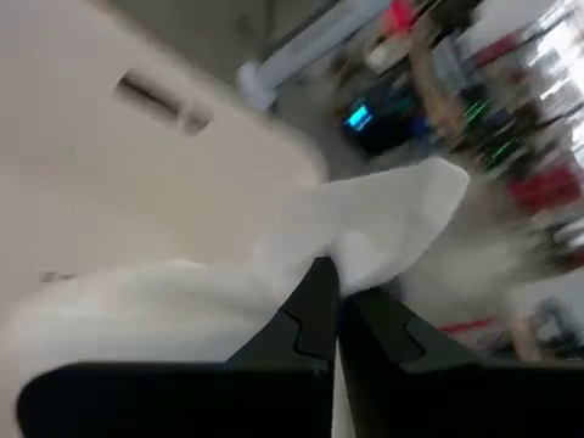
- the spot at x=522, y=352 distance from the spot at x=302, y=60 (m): 2.10
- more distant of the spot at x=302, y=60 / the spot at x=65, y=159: spot at x=302, y=60
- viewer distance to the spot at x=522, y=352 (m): 2.27
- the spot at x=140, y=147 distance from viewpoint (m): 0.37
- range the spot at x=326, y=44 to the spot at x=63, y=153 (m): 2.05
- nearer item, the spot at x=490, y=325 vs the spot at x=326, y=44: spot at x=326, y=44
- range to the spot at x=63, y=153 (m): 0.37
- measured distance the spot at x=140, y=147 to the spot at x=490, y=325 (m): 3.06
